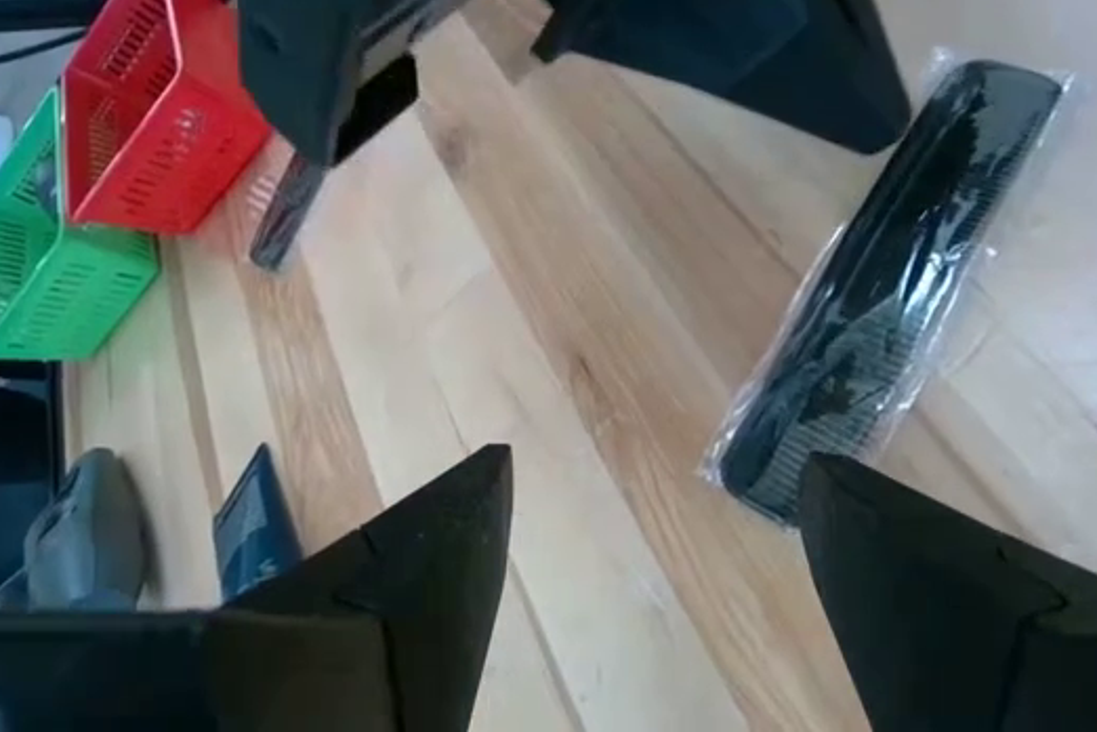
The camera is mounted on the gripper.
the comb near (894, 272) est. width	34 millimeters
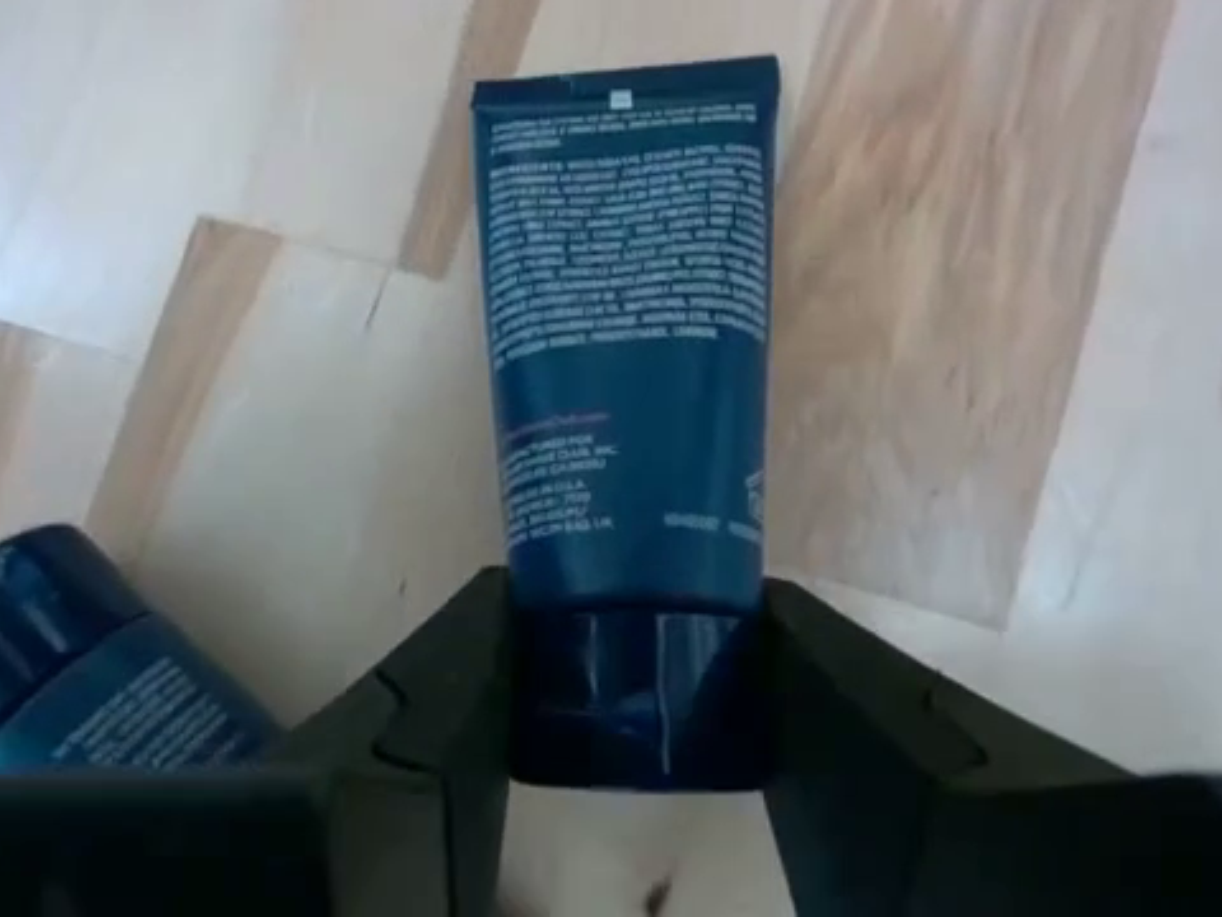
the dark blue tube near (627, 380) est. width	33 millimeters
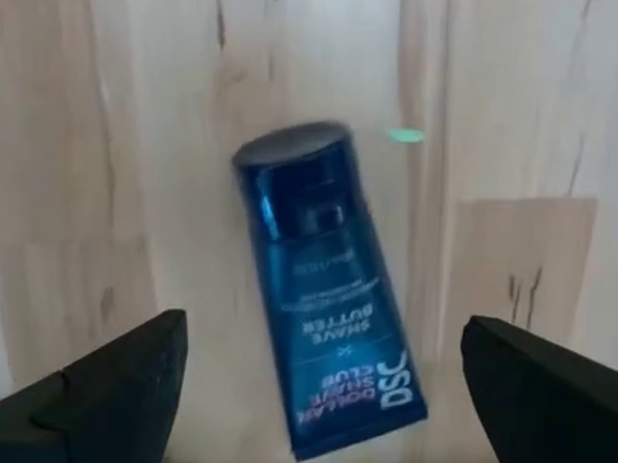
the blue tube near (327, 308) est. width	34 millimeters
